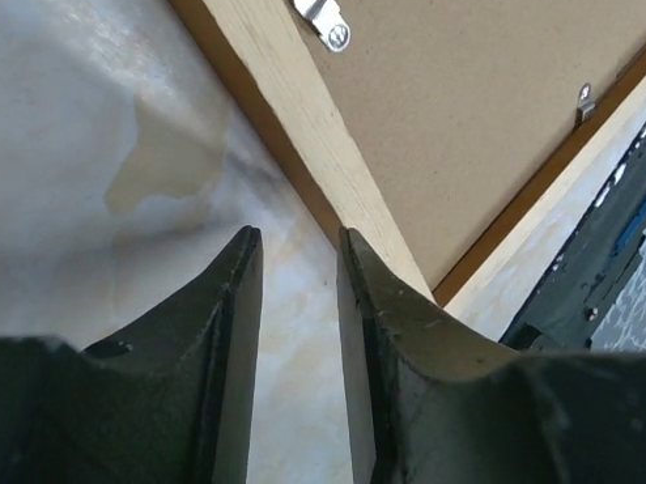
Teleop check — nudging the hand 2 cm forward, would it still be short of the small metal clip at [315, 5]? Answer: yes
